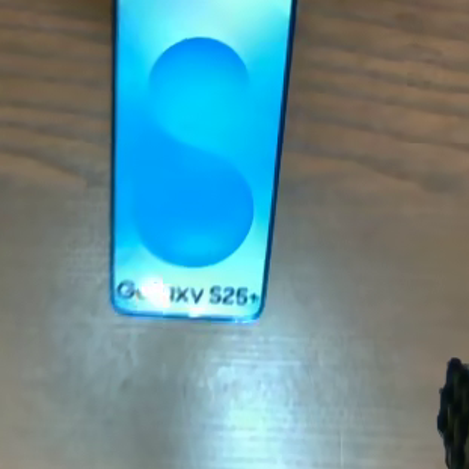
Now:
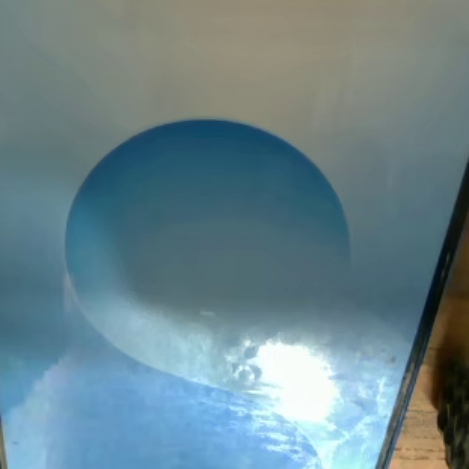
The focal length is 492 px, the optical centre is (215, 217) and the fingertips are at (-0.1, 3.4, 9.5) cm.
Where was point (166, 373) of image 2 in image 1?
[185, 142]
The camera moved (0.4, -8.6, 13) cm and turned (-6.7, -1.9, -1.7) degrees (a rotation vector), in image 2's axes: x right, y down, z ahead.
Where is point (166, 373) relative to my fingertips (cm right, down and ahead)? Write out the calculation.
Match in image 1: (185, 142)
Lens distortion: small
Without the rotation = (185, 142) rotated by (6.7, 1.9, 1.7) degrees = (204, 81)
Parallax in y = 81 - 373 = -292 px
Pixels from centre = 81 - 217 = -136 px
Depth = (focal length * move down - pixels from centre * move ahead) / parallax = (492 * (-8.6) - (-136) * 13) / (-292) = (-4231.2 - (-1768)) / (-292) = -2463.2 / (-292) = 8.4 cm
Right of the camera = (x - centre x) * depth / focal length = (166 - 215) * 8.4 / 492 = -0.8 cm
Down from the camera = (y - centre y) * depth / focal length = (373 - 217) * 8.4 / 492 = 2.7 cm
Offset = (right, down, depth) - fingertips = (-0.8, 2.7, 8.4) - (-0.1, 3.4, 9.5) = (-0.7, -0.7, -1.1) cm
Between the fingers? maybe
